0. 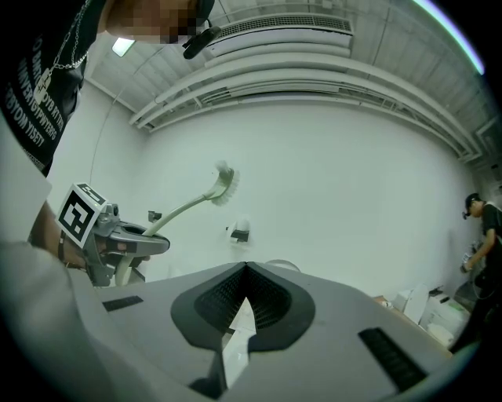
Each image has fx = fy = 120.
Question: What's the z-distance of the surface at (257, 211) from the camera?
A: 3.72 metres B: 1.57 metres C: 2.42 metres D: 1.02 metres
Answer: D

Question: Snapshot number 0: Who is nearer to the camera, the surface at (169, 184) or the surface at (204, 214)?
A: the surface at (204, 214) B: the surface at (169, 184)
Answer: A

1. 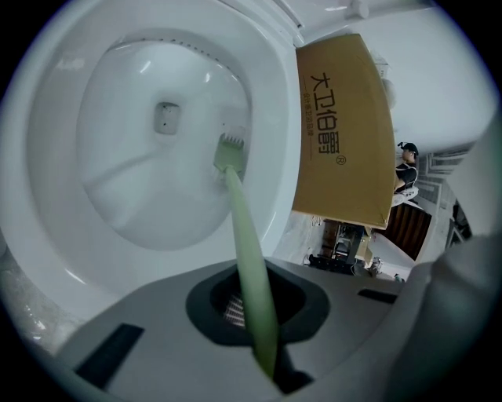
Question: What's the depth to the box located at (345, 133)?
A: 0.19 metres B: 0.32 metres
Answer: B

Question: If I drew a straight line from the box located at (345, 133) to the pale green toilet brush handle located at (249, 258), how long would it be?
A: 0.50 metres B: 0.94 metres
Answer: A

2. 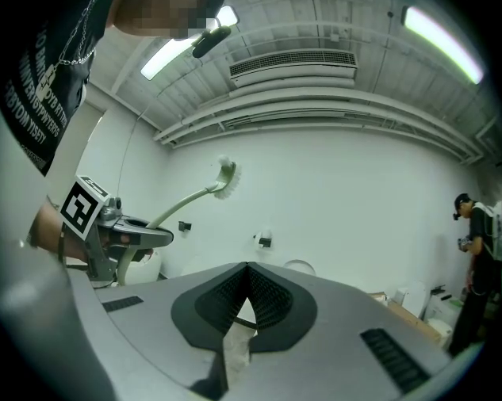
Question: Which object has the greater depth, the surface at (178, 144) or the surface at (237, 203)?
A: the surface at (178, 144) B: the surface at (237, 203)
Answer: A

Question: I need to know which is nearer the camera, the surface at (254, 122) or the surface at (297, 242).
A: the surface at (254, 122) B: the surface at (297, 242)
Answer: B

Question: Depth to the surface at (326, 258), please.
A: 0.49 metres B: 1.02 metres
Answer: B

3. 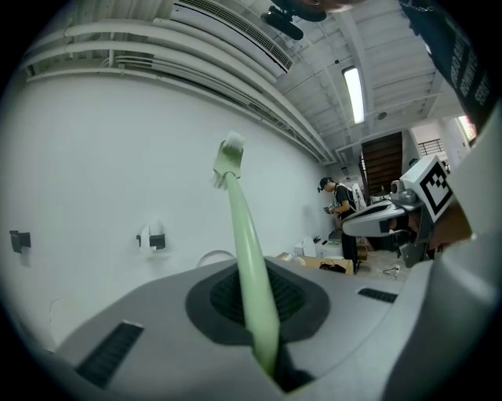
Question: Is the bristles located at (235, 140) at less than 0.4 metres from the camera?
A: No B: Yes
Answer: B

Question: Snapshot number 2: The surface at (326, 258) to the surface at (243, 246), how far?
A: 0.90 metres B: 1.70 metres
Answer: A

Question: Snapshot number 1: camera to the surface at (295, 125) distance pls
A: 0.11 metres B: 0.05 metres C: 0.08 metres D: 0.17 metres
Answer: D

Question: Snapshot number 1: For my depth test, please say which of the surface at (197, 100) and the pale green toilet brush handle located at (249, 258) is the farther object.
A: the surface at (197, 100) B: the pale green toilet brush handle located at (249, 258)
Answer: A

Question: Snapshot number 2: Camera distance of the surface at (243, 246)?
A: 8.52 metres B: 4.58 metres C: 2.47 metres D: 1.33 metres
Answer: D

